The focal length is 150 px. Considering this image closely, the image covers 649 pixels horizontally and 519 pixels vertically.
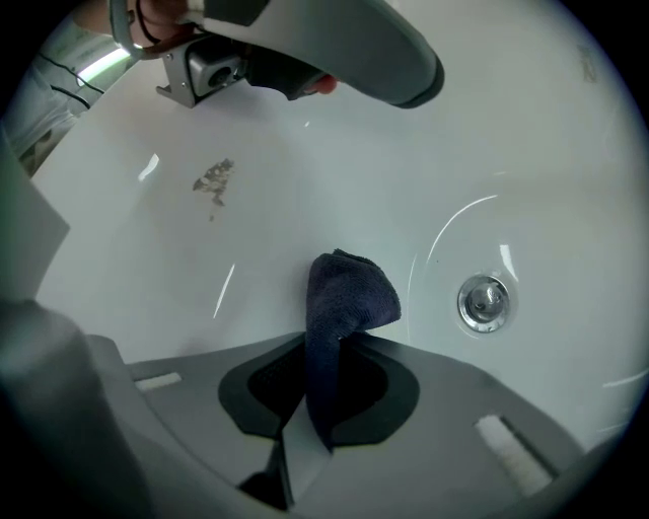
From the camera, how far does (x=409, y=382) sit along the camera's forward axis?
0.043 m

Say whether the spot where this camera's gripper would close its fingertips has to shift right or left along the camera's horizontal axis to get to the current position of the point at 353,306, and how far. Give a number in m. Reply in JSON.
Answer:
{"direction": "right", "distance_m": 0.024}

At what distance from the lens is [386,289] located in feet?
0.330

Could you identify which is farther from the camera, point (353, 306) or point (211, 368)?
point (353, 306)

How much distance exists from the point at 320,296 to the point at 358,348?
39 millimetres

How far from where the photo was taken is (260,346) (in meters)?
0.077

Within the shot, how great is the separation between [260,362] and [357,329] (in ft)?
0.195

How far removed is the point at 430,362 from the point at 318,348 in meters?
0.060

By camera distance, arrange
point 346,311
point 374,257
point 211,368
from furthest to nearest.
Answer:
point 374,257
point 346,311
point 211,368

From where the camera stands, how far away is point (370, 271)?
10.2 centimetres

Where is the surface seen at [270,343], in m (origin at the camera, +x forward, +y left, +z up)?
(0.082, 0.033, -0.053)

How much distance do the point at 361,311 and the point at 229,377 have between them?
77 millimetres

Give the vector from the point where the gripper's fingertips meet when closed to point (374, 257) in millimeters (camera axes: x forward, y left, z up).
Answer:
(42, -56, 51)

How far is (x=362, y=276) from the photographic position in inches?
3.89

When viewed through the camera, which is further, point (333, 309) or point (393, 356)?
point (333, 309)

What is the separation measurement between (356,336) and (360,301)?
0.072 ft

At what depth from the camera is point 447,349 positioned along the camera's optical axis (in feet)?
0.412

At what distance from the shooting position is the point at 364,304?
3.63 inches

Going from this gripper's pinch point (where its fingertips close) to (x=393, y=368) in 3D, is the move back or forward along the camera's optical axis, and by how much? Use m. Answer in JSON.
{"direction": "back", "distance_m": 0.054}

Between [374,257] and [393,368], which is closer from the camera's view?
[393,368]

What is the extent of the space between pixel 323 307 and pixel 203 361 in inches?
2.83

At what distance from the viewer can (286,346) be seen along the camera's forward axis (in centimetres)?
7.9

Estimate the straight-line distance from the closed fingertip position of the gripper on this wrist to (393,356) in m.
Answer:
0.061

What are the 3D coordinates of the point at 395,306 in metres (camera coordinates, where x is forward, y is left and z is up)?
(0.103, -0.052, -0.037)

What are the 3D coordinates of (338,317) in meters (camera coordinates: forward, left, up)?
(0.087, -0.008, -0.037)

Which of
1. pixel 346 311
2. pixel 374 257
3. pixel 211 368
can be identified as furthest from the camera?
pixel 374 257

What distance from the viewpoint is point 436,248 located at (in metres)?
0.163
